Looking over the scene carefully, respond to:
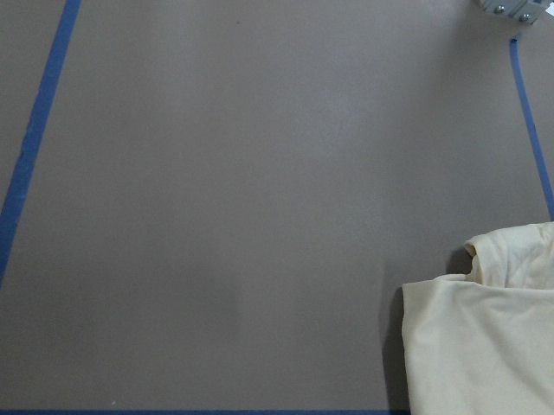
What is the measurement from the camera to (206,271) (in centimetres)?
24.3

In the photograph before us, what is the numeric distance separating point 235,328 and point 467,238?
0.188 meters

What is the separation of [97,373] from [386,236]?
19.9 cm

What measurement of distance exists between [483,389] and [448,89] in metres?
0.245

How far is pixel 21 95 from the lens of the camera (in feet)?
0.821

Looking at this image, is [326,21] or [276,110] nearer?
[276,110]

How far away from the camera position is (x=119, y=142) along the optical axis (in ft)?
0.843

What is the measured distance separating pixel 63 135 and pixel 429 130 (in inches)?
10.76

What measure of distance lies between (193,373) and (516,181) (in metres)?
0.298

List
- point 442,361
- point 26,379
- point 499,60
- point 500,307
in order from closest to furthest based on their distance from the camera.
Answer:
point 26,379 → point 442,361 → point 500,307 → point 499,60

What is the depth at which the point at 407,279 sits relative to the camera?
279mm

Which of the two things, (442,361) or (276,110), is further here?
(276,110)

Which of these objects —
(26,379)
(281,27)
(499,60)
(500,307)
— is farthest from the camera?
(499,60)

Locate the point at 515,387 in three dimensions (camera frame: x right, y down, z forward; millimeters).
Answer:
(158, 118, 266)

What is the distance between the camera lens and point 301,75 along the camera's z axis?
0.318m

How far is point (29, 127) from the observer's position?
0.245m

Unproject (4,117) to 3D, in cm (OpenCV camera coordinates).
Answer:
(-16.5, -5.6, 24.3)

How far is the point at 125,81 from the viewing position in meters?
0.273

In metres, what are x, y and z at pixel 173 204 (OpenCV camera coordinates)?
(-0.065, -0.003, 0.252)

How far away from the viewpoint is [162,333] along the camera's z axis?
22.5 cm

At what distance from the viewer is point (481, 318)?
27.7 cm

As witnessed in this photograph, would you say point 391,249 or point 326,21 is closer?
point 391,249

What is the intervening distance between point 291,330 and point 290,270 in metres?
0.037
